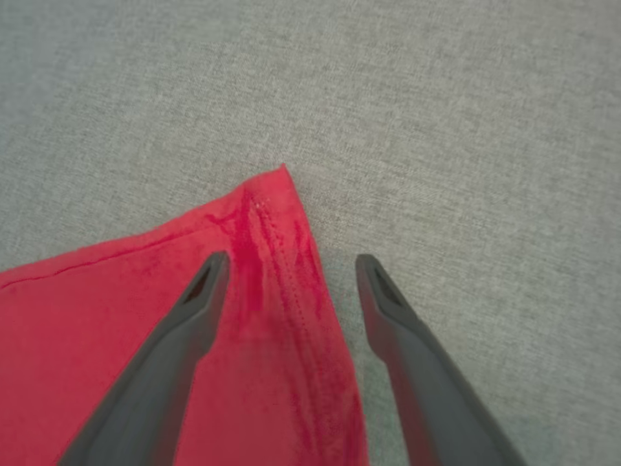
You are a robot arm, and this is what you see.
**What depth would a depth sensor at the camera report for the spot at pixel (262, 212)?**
Roughly 12.5 centimetres

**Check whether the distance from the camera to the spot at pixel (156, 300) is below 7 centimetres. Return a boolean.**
False

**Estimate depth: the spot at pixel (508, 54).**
Roughly 13.9 centimetres

